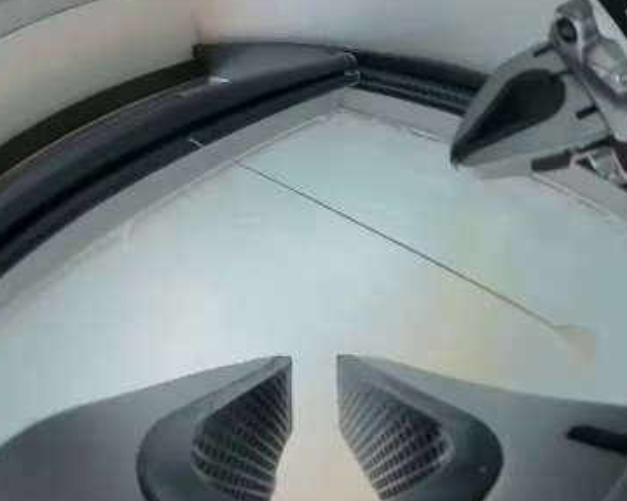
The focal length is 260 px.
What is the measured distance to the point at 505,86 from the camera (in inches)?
5.70

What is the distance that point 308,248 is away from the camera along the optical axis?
10.01 inches

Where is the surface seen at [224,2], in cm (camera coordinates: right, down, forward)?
(-29.0, -79.1, 62.0)

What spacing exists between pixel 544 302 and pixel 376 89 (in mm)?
445

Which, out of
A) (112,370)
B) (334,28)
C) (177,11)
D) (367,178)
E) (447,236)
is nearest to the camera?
(112,370)

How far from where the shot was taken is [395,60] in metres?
0.421

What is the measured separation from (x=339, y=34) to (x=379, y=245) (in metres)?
0.542

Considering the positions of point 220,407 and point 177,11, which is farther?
point 177,11

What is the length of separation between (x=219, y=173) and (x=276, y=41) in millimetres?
532

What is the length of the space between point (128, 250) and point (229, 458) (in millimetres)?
269

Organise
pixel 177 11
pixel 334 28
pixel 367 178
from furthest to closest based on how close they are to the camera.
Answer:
pixel 177 11 > pixel 334 28 > pixel 367 178

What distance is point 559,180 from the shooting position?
1.026 feet

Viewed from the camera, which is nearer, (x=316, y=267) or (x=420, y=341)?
(x=420, y=341)

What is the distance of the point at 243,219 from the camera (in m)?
0.287

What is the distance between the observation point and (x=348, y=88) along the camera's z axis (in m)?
0.475

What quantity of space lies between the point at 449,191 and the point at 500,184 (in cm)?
9.4

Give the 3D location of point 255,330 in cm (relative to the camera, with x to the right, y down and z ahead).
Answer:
(-4.5, 6.3, 19.9)

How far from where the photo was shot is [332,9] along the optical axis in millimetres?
456

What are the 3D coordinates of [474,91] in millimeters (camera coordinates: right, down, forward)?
(272, -267, 359)

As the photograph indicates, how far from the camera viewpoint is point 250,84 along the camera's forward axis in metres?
0.322

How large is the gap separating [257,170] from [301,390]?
11.28 inches

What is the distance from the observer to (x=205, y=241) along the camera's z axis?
0.265 metres
